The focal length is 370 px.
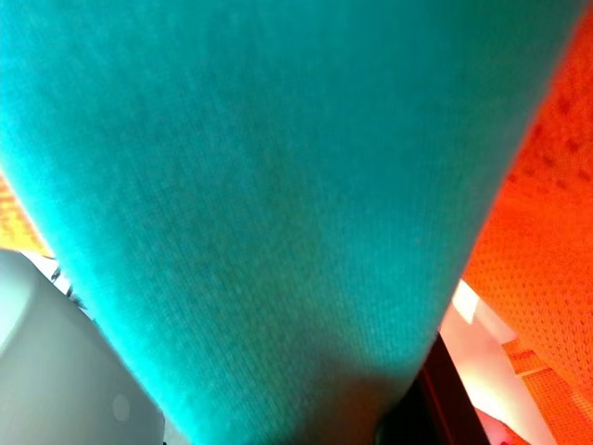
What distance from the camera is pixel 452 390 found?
63 mm

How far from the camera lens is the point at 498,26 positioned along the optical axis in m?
0.05

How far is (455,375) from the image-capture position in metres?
0.07

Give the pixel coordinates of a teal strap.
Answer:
(260,213)

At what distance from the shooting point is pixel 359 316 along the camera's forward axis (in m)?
0.06

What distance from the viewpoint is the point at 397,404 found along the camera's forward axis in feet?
0.21

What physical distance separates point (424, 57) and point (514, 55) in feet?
0.04

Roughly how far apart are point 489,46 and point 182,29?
0.126ft

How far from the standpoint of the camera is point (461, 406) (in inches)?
2.41

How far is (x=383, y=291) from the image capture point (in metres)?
0.06

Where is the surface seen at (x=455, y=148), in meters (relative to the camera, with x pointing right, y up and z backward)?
(0.023, 0.010, -0.051)

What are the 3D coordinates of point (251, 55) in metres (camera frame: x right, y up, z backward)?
(-0.005, 0.020, -0.043)

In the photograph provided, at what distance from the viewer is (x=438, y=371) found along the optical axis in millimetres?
64
